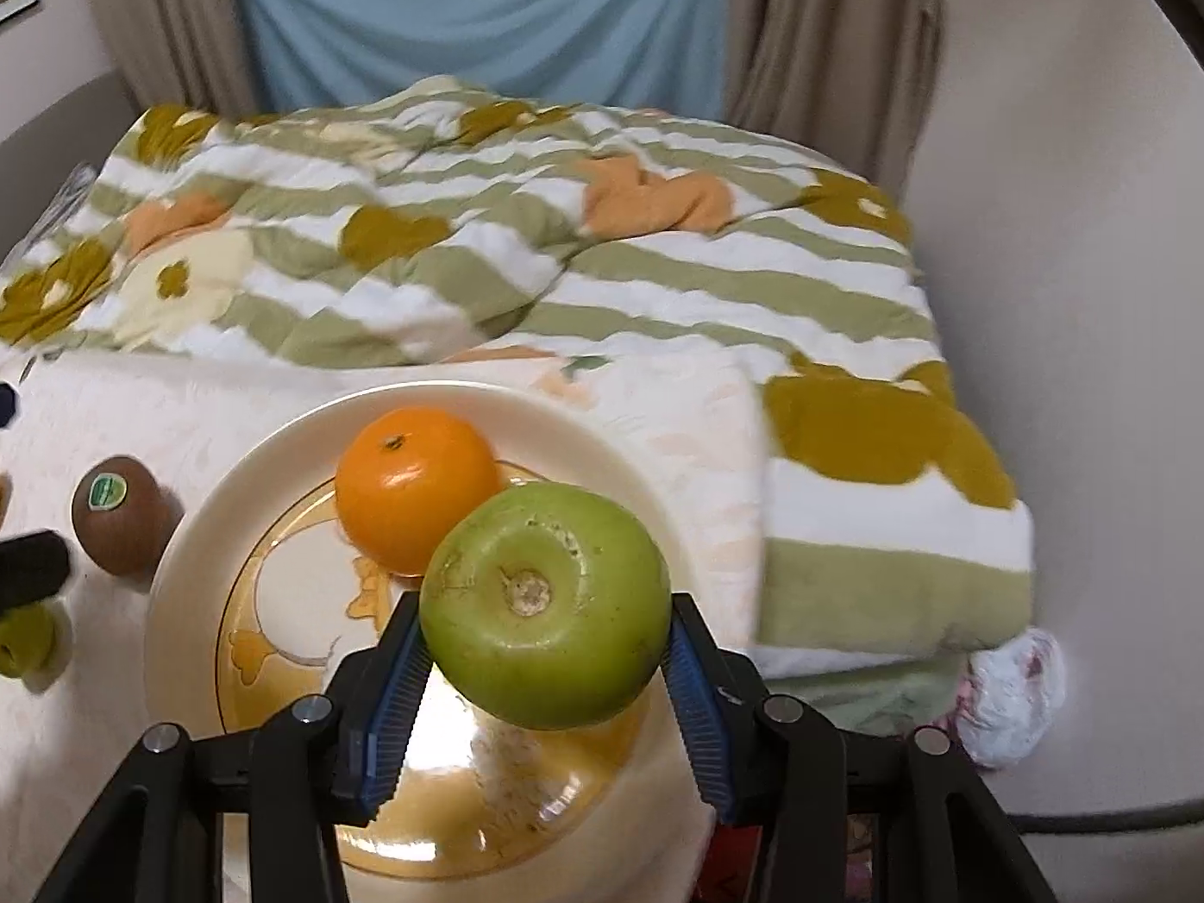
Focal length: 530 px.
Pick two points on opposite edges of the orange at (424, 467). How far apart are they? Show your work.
Actual size ≈ 5.6 cm
Opposite edges: (352, 545), (468, 421)
Size in the image = sqrt((468 - 352)^2 + (545 - 421)^2) = 170 px
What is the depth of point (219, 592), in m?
0.178
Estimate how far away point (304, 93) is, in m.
1.148
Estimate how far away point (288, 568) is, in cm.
19.2
